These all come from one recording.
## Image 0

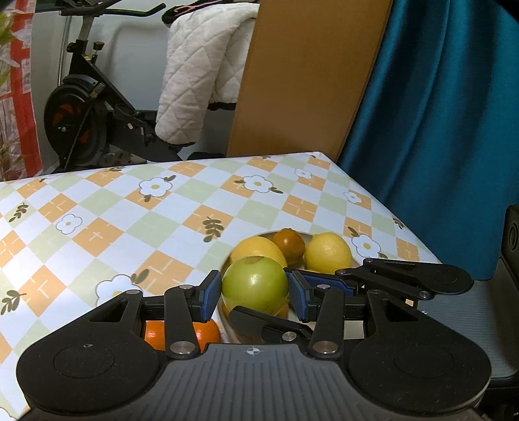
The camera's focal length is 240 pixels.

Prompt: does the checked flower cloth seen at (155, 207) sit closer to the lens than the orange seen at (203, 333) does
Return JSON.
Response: {"result": false}

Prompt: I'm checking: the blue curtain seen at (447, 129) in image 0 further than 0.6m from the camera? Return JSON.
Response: {"result": false}

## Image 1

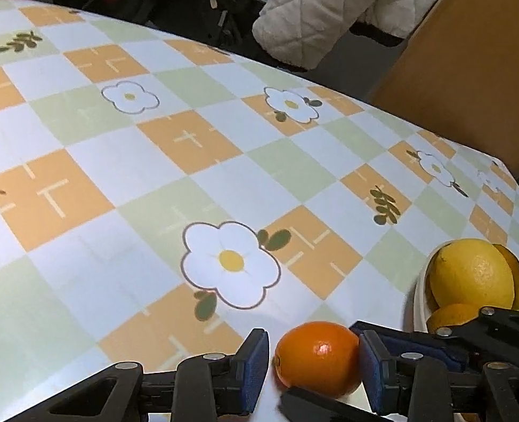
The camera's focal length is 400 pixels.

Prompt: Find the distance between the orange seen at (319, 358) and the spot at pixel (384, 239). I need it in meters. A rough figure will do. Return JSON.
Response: {"result_m": 0.15}

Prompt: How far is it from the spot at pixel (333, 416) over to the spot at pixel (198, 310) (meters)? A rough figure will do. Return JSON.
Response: {"result_m": 0.08}

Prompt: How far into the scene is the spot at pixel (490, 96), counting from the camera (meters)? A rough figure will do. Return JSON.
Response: {"result_m": 0.55}

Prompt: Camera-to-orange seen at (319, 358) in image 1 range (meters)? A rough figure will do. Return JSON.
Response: {"result_m": 0.15}

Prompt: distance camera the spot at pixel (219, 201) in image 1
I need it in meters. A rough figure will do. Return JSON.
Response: {"result_m": 0.24}

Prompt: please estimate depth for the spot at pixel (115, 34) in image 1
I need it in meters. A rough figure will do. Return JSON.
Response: {"result_m": 0.33}

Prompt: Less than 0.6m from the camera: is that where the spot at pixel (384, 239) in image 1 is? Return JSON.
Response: {"result": true}

